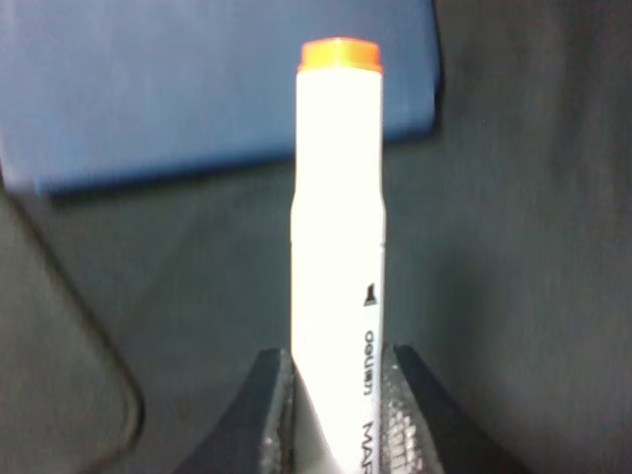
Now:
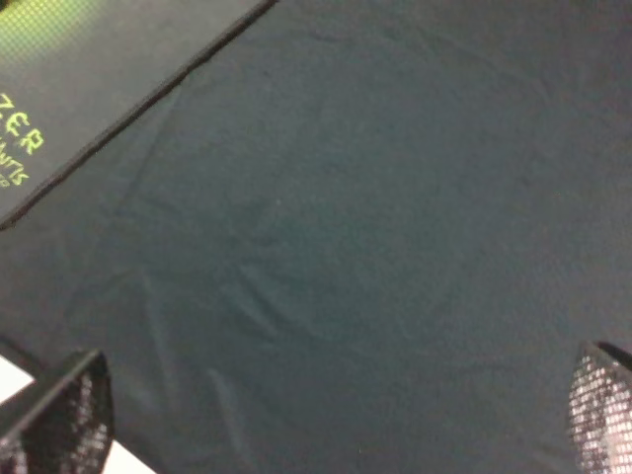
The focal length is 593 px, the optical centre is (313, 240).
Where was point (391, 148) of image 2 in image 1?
out of view
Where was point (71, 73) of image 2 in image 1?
out of view
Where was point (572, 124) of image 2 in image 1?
out of view
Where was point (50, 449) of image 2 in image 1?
on the gripper
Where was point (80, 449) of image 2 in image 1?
on the gripper
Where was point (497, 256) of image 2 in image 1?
out of view
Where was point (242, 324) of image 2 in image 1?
out of view
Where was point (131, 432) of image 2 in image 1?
out of view
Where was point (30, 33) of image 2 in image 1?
out of view
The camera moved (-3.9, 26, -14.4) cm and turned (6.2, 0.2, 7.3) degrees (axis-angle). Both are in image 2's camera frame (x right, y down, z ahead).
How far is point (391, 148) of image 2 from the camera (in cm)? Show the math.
In image 1: out of view, so can't triangulate
Depth by eye ≈ 35.4 cm
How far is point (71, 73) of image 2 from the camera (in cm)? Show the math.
In image 1: out of view, so can't triangulate
Depth by eye ≈ 36.3 cm
